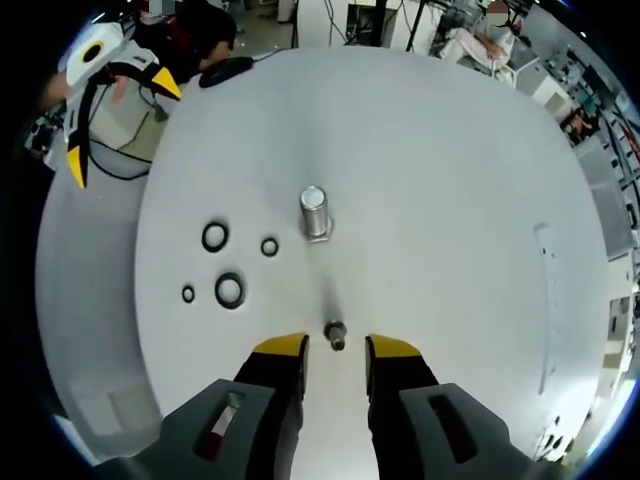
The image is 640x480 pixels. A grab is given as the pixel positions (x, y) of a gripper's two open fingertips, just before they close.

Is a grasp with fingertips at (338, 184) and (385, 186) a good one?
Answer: No

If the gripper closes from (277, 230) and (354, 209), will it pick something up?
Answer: Yes

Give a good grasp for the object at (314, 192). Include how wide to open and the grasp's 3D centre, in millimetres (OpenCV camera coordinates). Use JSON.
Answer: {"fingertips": [[290, 219], [341, 215]], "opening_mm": 41, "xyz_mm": [-10, -21, 167]}

